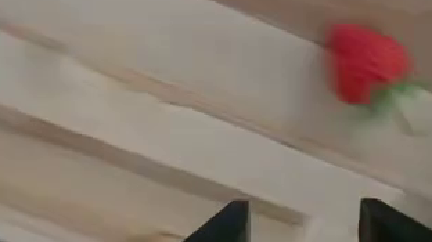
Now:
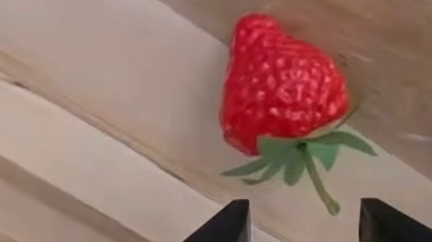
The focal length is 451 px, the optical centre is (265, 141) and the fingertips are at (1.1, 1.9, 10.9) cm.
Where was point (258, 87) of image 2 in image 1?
[360, 69]
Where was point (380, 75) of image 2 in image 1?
[418, 43]
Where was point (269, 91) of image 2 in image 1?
[367, 69]
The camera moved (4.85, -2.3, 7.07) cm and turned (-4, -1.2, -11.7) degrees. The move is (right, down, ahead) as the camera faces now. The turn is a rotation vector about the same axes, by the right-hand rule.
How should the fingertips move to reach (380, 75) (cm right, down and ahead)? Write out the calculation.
In image 1: (418, 43)
Lens distortion: small
Corrected for the turn = (418, 43) rotated by (4, 1.2, 11.7) degrees = (451, 44)
Disparity in x = 451 − 380 = 71 px
Pixels from centre = 451 − 265 = 186 px
Depth = (focal length × move right − pixels from centre × move ahead) ÷ disparity = (451 × 4.85 − 186 × 7.07) ÷ 71 = (2187.35 − 1315.02) ÷ 71 = 872.33 ÷ 71 = 12.3 cm
Right of the camera = (x − centre x) × depth ÷ focal length = (380 − 265) × 12.3 ÷ 451 = 3.1 cm
Down from the camera = (y − centre y) × depth ÷ focal length = (75 − 141) × 12.3 ÷ 451 = -1.8 cm
Offset = (right, down, depth) − fingertips = (3.1, -1.8, 12.3) − (1.1, 1.9, 10.9) = (2.0, -3.7, 1.4) cm
Between the fingers? no
